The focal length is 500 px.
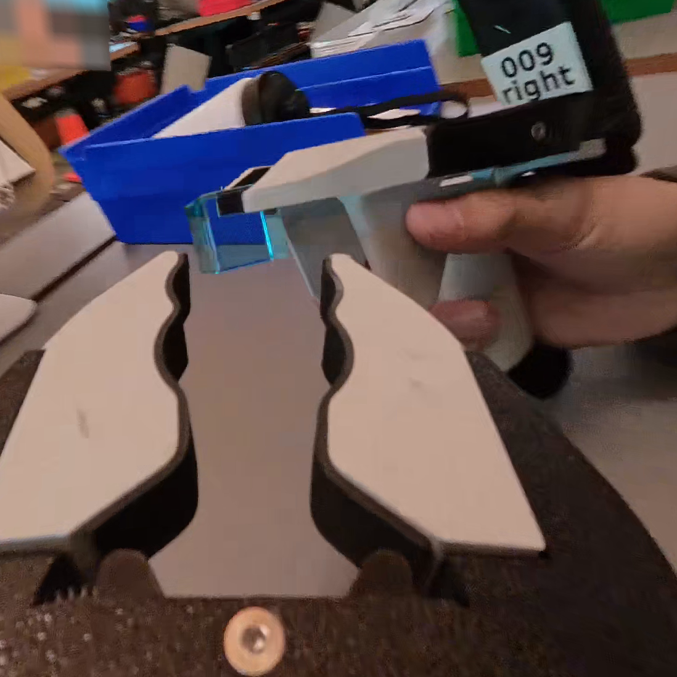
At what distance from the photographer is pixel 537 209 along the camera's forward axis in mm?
169

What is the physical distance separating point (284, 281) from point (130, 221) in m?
0.19

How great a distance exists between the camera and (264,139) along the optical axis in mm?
331

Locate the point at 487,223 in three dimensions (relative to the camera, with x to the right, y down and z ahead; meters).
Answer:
(0.043, -0.036, 0.159)

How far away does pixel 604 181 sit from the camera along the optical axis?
0.611 ft

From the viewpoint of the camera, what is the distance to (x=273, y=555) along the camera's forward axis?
0.664 ft

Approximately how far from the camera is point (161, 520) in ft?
0.23

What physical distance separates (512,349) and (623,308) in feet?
0.14

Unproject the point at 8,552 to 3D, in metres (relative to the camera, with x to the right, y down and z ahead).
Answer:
(-0.041, 0.026, 0.057)

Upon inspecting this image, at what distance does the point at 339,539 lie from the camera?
7.9 cm

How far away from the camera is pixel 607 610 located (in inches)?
2.50

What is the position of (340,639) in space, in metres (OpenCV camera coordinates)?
(-0.001, 0.029, 0.052)

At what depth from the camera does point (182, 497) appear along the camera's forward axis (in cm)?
7.1

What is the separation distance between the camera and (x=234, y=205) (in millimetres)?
144
